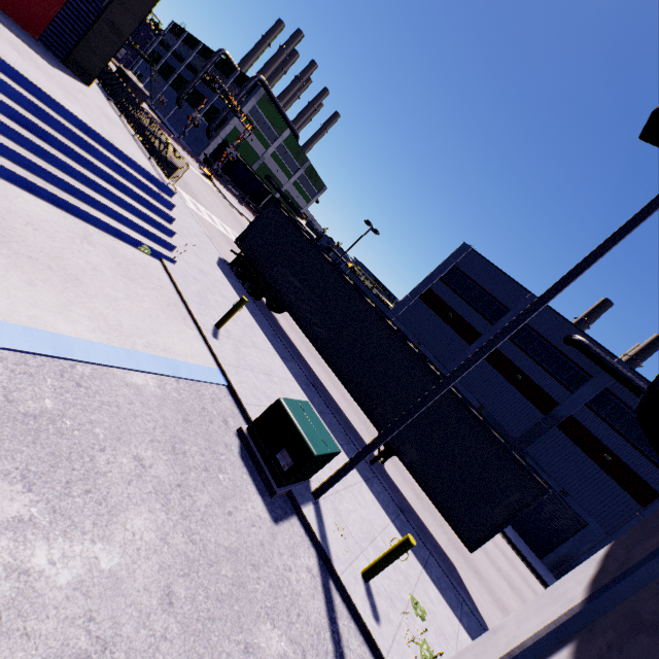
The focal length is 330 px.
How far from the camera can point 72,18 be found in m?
11.8

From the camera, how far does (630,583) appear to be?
4301 mm

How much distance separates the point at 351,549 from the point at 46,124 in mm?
12001

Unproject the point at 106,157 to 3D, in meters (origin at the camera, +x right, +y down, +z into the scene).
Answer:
(-6.21, -4.80, 9.17)

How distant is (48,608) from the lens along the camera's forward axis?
2768 mm

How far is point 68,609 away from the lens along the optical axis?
2.86 m

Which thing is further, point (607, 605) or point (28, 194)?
point (28, 194)

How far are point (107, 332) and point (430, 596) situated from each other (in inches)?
354

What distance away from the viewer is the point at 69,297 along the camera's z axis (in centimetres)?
569

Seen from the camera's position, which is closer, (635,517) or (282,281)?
(282,281)

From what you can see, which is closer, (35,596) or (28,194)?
(35,596)

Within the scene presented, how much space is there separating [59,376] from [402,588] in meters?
7.52

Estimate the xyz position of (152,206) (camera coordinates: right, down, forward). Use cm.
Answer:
(-553, -385, 1032)

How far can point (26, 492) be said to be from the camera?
323 cm

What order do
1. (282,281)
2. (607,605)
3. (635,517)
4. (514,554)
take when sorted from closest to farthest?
(607,605) < (282,281) < (514,554) < (635,517)

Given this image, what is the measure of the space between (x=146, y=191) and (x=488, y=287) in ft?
96.4

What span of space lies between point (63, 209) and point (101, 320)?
3887 millimetres

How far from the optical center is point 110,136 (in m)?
9.91

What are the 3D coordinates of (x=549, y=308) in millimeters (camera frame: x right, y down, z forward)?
(19109, -1835, 28641)

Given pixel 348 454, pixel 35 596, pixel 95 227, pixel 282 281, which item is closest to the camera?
pixel 35 596

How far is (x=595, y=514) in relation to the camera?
24.0 meters

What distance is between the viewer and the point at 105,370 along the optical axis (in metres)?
5.18

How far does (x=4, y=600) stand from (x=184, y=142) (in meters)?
67.3
